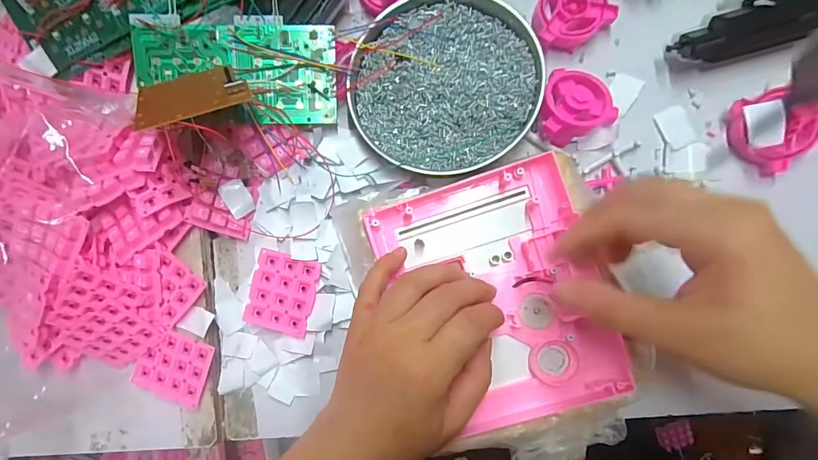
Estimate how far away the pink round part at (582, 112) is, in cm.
30.1
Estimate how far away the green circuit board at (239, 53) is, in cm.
31.0
